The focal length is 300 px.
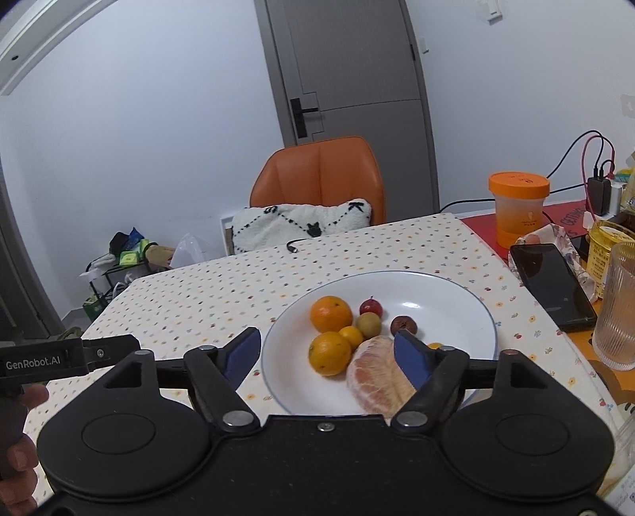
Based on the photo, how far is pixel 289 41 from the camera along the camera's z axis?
52.65 inches

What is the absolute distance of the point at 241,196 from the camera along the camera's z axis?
5.695ft

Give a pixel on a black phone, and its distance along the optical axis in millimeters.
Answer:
(550, 284), 275 millimeters

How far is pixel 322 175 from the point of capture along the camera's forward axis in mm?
983

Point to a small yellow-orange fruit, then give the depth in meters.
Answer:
(351, 335), 0.264 meters

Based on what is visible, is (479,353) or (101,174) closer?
(479,353)

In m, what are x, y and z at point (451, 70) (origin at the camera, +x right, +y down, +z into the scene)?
(0.604, -0.924, 1.117)

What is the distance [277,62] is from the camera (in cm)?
139.3

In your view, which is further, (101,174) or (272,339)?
(101,174)

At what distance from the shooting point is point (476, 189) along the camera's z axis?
4.183 feet

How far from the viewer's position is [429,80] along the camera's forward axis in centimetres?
140.4

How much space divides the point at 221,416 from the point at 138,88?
6.876 ft

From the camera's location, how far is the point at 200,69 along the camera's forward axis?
1374 millimetres

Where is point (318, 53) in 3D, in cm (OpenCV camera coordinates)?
(-4.8, -118.3, 138.4)

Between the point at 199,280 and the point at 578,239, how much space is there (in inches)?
26.44

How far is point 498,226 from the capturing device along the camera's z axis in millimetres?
410

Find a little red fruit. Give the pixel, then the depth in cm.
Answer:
[371,308], 30.3 cm

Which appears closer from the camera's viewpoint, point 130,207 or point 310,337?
point 310,337

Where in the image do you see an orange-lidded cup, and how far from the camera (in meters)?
[518,208], 0.358 meters

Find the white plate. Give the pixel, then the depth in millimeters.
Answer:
(449, 294), 282 millimeters

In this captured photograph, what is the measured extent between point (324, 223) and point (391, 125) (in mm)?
1054

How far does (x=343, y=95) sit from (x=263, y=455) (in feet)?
5.786

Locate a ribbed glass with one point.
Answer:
(619, 310)
